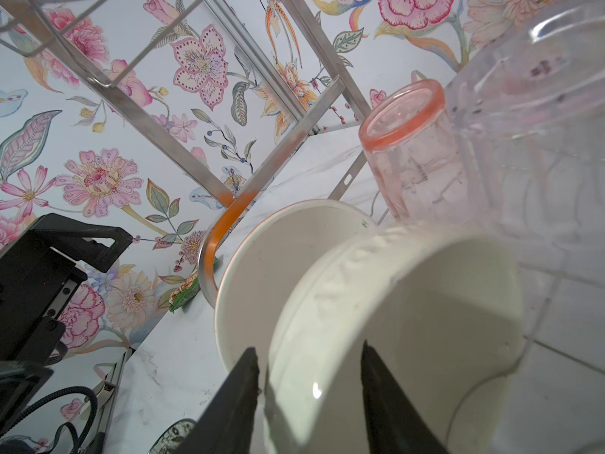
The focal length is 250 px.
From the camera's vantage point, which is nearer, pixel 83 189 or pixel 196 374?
pixel 196 374

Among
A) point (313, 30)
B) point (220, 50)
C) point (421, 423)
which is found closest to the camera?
point (421, 423)

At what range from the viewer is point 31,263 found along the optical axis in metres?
0.219

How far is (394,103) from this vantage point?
16.4cm

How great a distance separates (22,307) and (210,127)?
0.539 m

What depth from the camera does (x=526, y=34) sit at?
94 mm

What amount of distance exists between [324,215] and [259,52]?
0.660 meters

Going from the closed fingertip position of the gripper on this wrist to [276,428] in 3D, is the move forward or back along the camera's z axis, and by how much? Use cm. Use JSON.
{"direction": "back", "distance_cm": 3.0}

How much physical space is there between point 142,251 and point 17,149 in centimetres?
29.5

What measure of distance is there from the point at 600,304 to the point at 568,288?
15 millimetres

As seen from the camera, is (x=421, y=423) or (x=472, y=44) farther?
(x=472, y=44)

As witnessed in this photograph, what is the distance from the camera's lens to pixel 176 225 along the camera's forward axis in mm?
669

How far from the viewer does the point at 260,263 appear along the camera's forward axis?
13.5cm

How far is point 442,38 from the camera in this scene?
1.127 ft

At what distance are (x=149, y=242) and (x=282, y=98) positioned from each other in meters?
0.502

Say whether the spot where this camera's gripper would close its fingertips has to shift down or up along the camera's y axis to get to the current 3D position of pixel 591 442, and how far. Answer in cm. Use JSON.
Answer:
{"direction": "down", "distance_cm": 4.8}

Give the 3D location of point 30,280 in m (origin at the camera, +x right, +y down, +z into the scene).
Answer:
(-0.227, 0.042, 0.218)

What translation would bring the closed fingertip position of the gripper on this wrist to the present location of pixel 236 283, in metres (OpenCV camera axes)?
(-0.034, -0.019, 0.034)

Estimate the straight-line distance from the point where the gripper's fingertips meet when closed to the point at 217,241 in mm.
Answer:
138

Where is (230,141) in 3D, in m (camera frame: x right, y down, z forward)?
(-0.196, -0.219, 0.684)

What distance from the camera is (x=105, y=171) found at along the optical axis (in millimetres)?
580

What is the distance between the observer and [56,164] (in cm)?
54.0

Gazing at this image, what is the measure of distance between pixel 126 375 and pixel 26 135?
1.653ft

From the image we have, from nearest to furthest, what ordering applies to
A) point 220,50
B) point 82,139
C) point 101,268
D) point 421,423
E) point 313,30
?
point 421,423
point 313,30
point 101,268
point 82,139
point 220,50

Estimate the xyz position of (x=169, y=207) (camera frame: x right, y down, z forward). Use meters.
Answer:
(-0.339, -0.047, 0.652)

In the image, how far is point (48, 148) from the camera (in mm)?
529

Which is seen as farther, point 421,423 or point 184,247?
point 184,247
